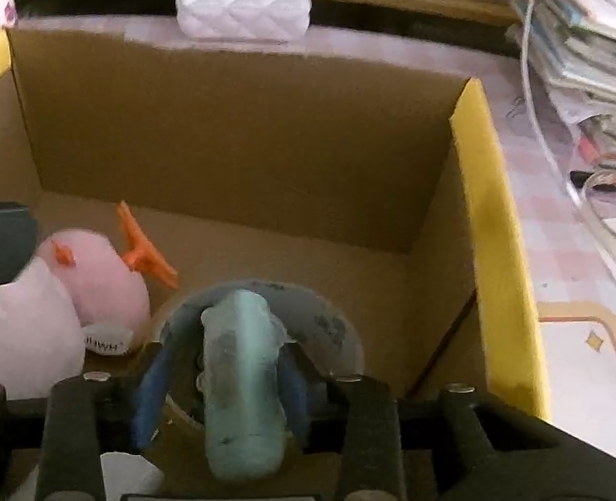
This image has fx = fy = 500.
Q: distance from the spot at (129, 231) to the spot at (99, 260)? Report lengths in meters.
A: 0.025 m
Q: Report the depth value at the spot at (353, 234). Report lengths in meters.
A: 0.292 m
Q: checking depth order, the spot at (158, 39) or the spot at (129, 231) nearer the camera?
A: the spot at (129, 231)
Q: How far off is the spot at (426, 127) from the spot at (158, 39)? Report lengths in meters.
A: 0.332 m
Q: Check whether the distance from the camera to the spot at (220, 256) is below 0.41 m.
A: yes
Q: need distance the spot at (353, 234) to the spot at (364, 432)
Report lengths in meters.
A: 0.217 m
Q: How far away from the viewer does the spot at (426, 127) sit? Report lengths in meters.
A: 0.234 m
